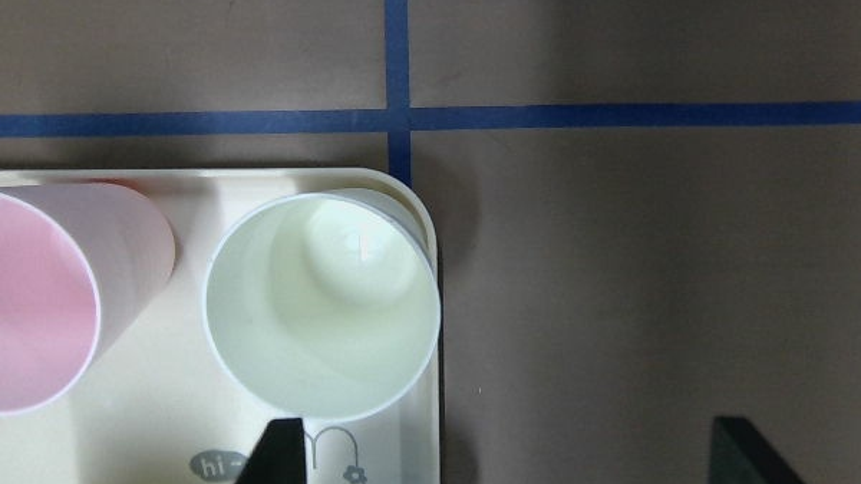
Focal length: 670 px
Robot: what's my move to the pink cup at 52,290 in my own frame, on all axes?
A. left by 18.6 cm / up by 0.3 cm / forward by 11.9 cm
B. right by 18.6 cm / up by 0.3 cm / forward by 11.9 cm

A. left by 18.6 cm / up by 0.3 cm / forward by 11.9 cm

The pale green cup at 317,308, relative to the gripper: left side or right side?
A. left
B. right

A. left

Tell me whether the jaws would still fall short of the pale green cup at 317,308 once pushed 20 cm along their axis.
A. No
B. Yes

A. No

